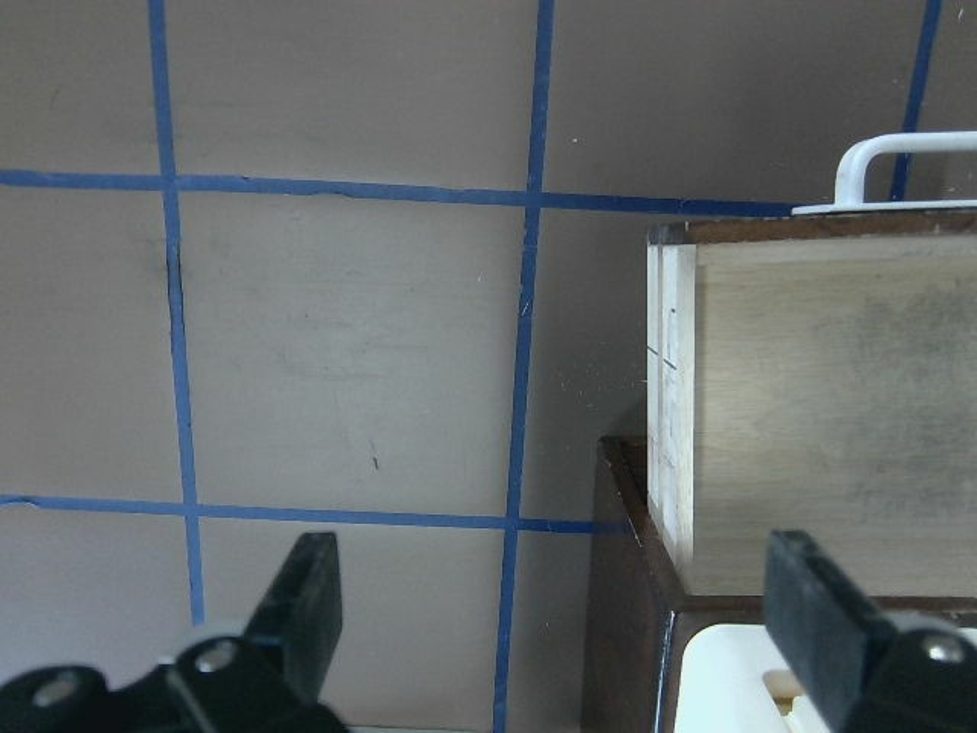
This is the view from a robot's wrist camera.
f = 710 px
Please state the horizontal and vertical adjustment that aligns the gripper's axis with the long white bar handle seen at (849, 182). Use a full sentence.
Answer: In gripper coordinates, pointing the fingers straight at the long white bar handle seen at (849, 182) calls for a shift of 141 mm to the right and 85 mm up.
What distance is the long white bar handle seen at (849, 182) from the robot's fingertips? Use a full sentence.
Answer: Right now, the long white bar handle seen at (849, 182) is 248 mm from the gripper tips.
